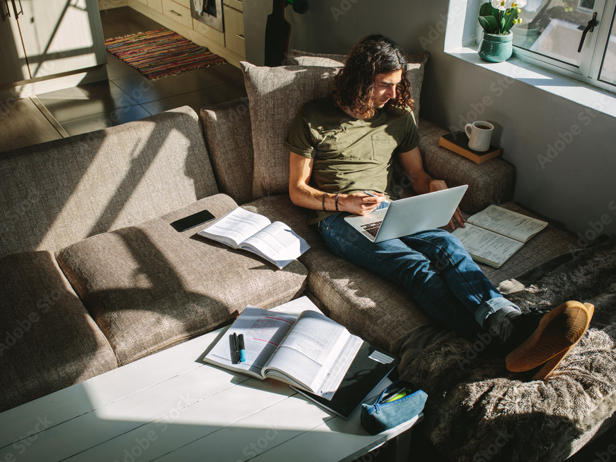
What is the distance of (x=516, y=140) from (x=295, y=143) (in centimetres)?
99

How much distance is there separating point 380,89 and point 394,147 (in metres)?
0.29

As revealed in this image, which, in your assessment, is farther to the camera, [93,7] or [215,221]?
[93,7]

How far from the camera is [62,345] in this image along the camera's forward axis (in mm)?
1596

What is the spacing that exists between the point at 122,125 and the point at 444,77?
153 centimetres

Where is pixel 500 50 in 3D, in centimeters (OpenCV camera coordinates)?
(87, -81, 236)

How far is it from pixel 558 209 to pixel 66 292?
1985 mm

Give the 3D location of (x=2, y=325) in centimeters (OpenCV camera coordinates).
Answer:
(-97, 30, 164)

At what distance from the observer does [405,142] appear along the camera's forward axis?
2277 mm

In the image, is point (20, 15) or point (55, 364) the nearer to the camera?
point (55, 364)

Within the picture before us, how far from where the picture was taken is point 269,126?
222 cm

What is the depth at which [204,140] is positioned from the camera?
2334mm

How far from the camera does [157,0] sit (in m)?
6.05

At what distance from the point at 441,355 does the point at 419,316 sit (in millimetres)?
202

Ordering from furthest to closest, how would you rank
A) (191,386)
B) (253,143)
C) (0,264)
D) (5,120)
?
(5,120) > (253,143) > (0,264) > (191,386)

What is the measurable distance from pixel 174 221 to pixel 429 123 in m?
1.36

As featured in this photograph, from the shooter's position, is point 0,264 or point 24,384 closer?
point 24,384

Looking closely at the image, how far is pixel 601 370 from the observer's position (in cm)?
149

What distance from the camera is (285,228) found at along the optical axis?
2.11m

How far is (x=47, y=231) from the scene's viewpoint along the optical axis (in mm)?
2001

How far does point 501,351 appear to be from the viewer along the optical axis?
1.61 m

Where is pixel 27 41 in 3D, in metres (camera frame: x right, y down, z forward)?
(-2.26, -1.52, 4.15)

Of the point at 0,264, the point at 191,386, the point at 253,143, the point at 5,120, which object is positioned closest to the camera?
the point at 191,386
